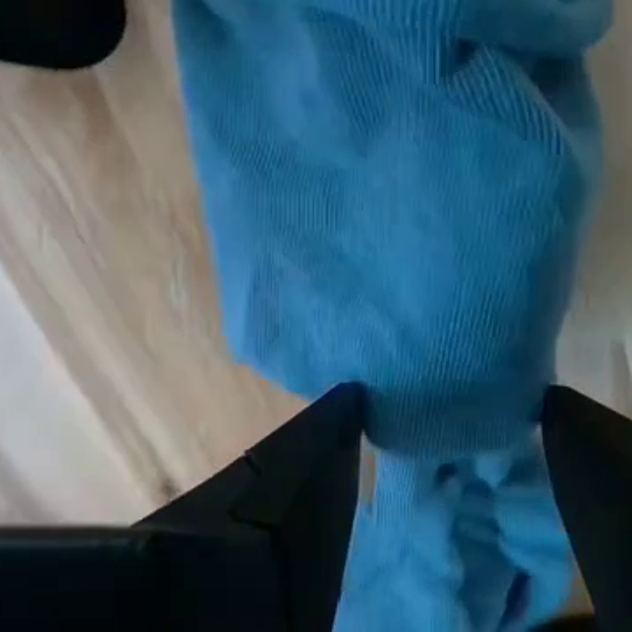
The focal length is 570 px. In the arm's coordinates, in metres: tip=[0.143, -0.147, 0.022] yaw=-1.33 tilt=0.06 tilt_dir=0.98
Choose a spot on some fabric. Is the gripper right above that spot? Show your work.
Fabric: at (392, 114)
Spot straight below the gripper: (451, 420)
Gap right in the image ≈ -0.011 m
Gap up in the image ≈ 0.055 m
Image right, in the arm's axes = (cos(yaw), sin(yaw)) = (cos(-1.33), sin(-1.33)) = (0.238, -0.971)
Image up, in the arm's axes = (-sin(yaw), cos(yaw)) = (0.971, 0.238)
Move = gap right × image right + gap up × image up = -0.011 × (0.238, -0.971) + 0.055 × (0.971, 0.238) = (0.051, 0.024) m
Goal = tip + move = (0.143, -0.147) + (0.051, 0.024) = (0.194, -0.123) m
Distance to move = √(0.051² + 0.024²) = 0.056 m
Lined up (within 0.02 m)? 0.056 ≥ 0.02, so no
